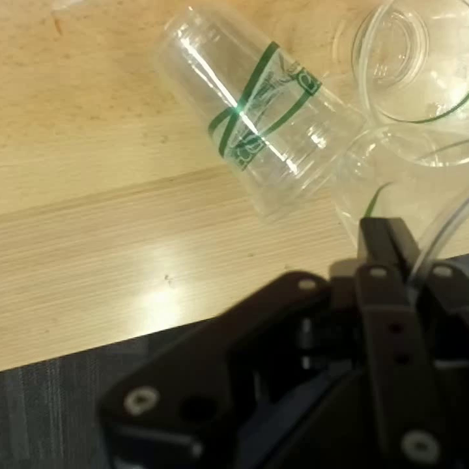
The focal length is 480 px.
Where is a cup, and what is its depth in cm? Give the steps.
Pixel: (281, 126)
Edge pixels: (161, 39), (327, 178)
Apparent size = √((327 - 161)² + (178 - 39)²) = 217 px
True size ≈ 14.7 cm
Depth = focal length · true size / apparent size = 480 · 14.7 / 217 = 32.5 cm
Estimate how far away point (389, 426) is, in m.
0.071
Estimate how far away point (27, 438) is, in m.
1.399
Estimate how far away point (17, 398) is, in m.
1.339
